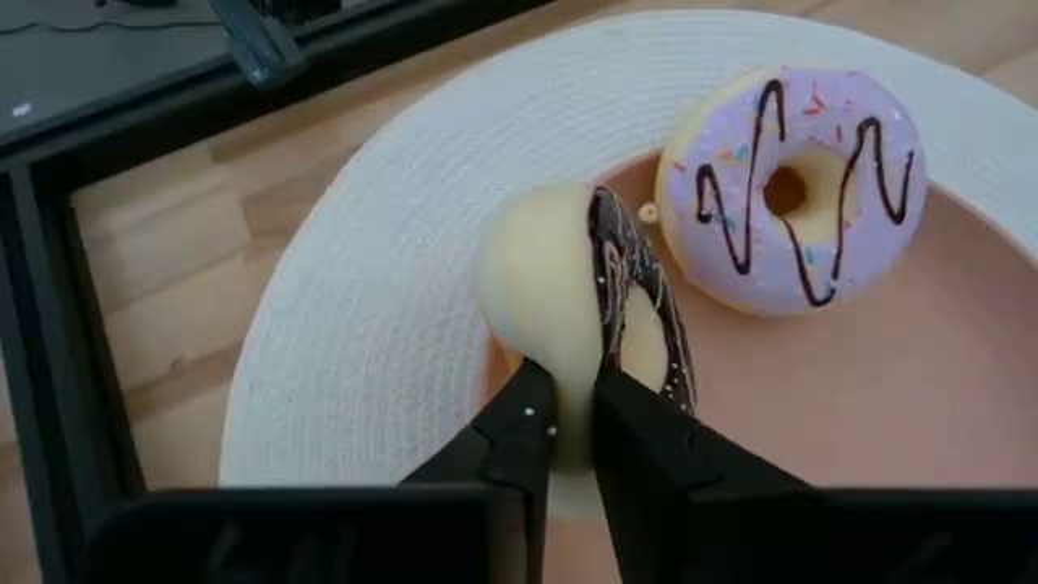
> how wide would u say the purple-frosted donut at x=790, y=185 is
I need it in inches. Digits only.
3.2
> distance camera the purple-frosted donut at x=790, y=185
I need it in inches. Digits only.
6.7
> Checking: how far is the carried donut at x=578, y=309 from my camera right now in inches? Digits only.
3.9
